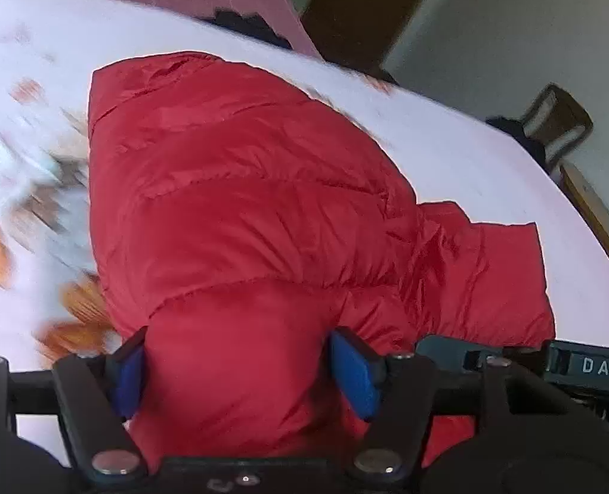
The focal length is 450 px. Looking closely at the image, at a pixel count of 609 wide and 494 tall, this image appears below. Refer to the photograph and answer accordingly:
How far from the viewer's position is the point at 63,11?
0.396m

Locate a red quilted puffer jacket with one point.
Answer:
(247, 195)

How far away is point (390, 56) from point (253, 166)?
11.931ft

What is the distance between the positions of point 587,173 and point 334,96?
2.089 metres

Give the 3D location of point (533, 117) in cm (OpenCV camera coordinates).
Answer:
(135.1, -72.8, 226.0)

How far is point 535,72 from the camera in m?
2.310

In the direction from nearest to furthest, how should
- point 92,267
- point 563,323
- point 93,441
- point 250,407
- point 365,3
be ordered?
point 93,441 < point 250,407 < point 92,267 < point 563,323 < point 365,3

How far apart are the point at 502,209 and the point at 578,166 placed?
1.920m

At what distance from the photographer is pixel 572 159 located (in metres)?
2.104

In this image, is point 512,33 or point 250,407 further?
point 512,33

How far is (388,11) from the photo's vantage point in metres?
3.012

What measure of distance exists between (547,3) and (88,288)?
3.020 m

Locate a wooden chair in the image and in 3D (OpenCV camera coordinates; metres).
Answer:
[557, 123], at (1.433, -0.667, 2.122)

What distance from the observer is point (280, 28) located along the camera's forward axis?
147.0 centimetres

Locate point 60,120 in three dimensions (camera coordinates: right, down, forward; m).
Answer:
(-0.186, -0.097, 0.294)

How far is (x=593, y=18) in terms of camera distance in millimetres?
1920

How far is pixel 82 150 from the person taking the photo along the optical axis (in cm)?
28.9

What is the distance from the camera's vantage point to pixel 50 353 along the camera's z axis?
0.189 metres

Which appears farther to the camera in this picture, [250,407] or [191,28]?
[191,28]
